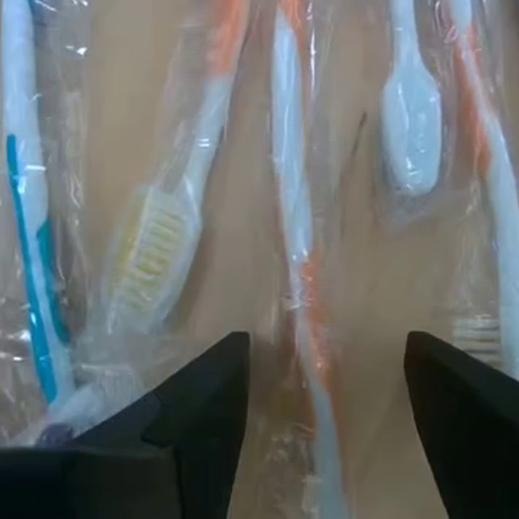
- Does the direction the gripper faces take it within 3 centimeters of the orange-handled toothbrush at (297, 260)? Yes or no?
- Yes.
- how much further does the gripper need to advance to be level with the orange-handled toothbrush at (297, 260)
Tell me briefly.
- To be level with the orange-handled toothbrush at (297, 260), the gripper must still advance 0.5 inches.
